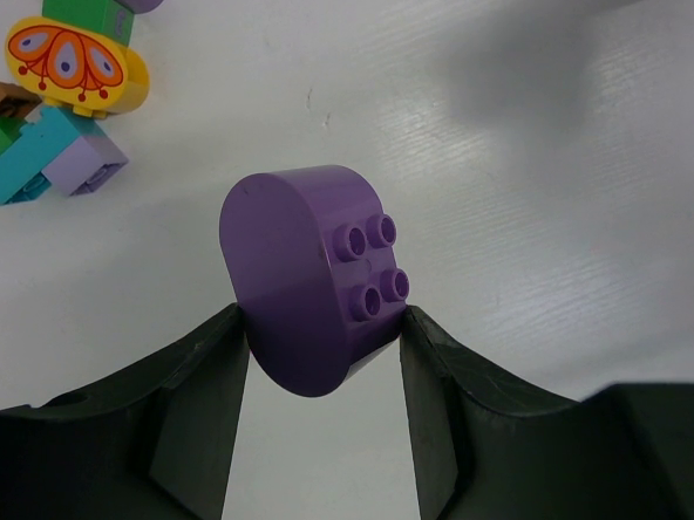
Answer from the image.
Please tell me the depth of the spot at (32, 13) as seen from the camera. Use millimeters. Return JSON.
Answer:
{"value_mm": 259}
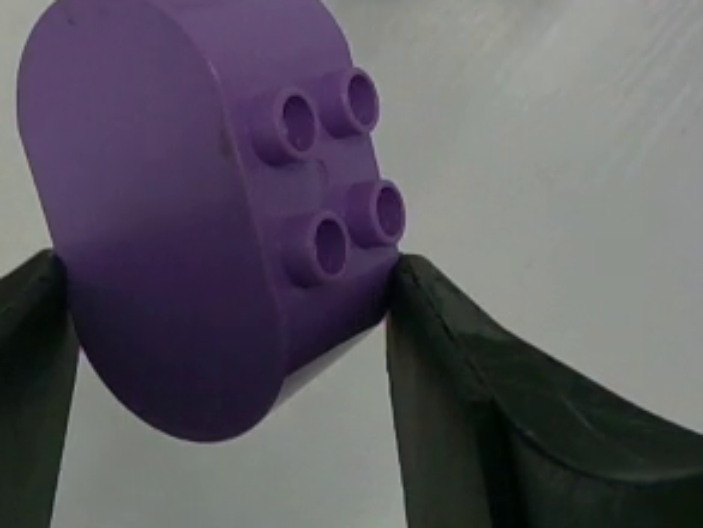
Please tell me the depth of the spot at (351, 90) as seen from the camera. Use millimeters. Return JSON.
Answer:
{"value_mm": 134}
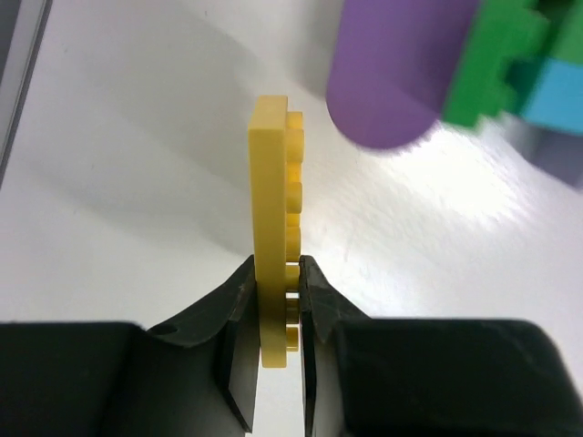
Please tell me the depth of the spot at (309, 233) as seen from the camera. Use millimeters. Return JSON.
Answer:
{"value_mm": 178}
